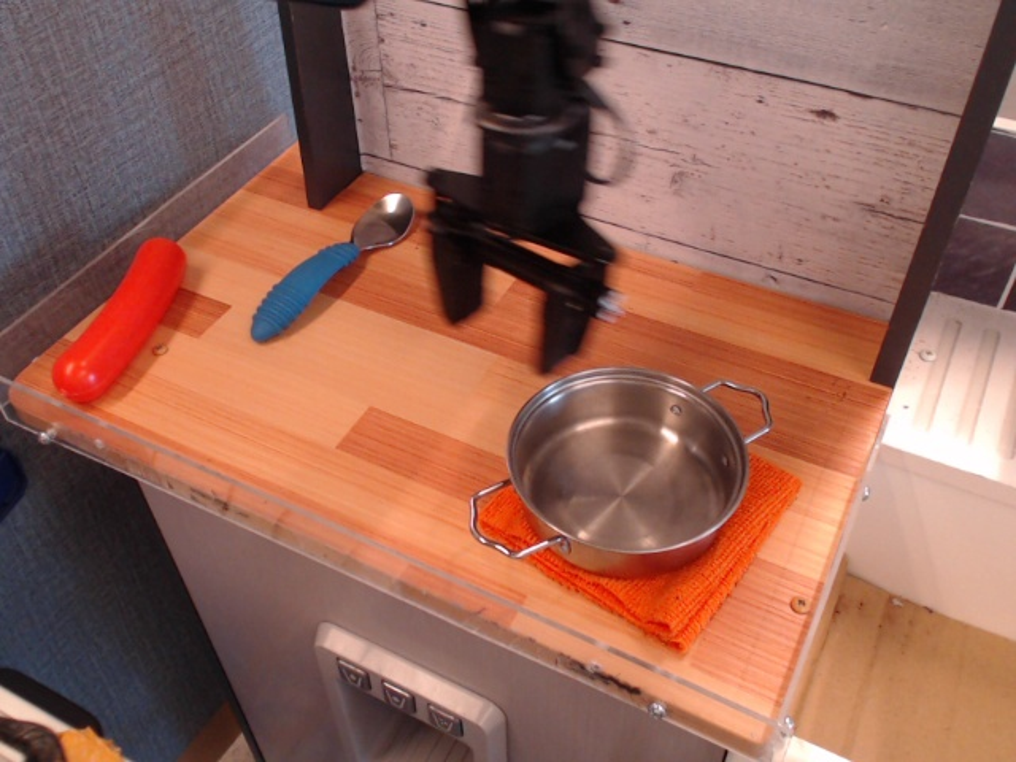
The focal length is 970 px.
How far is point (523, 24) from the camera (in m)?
0.364
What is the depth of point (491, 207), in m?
0.408
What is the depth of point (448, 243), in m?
0.432
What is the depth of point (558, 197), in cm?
40.8
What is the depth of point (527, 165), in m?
0.384
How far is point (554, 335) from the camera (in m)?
0.414
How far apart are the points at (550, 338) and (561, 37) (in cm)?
12.4
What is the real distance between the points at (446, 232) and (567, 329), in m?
0.072
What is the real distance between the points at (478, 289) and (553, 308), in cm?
7.0
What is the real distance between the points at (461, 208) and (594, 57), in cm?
9.3
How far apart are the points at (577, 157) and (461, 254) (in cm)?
7.2
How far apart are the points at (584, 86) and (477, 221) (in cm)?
8.8
